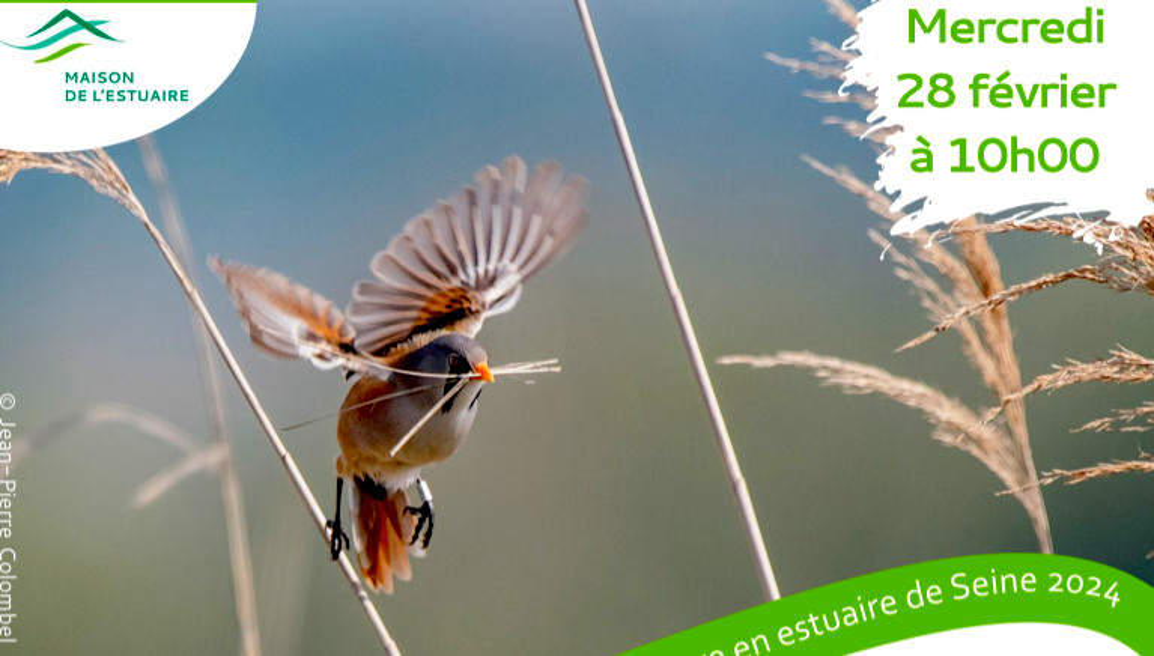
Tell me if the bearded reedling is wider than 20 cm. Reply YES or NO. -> NO
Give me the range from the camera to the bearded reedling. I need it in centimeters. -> 39.6 cm
